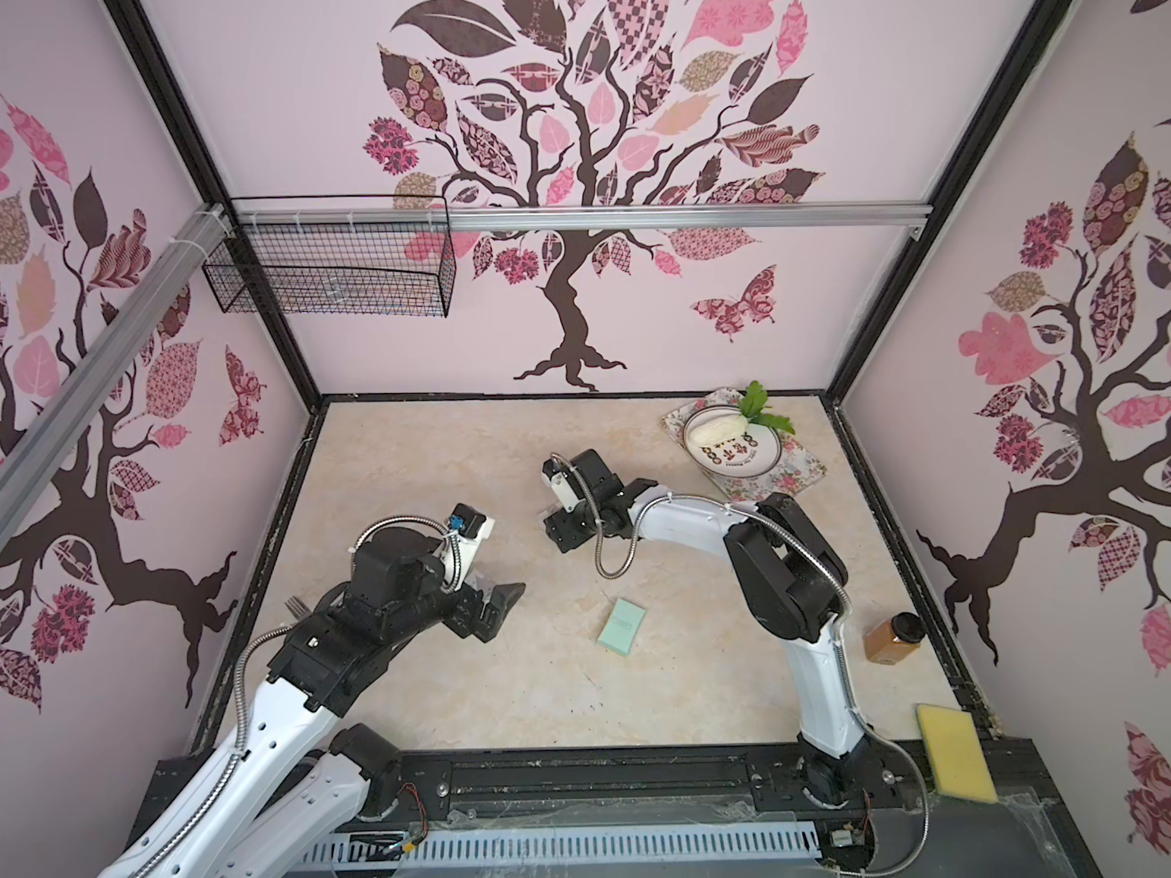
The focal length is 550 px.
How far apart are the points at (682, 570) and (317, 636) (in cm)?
63.0
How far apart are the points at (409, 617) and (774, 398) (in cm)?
95.9
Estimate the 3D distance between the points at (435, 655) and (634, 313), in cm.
74.8
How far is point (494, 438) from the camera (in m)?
1.163
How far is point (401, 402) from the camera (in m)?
1.240
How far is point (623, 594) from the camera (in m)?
0.934
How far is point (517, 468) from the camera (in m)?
1.112
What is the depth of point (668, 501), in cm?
68.4
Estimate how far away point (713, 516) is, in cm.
61.9
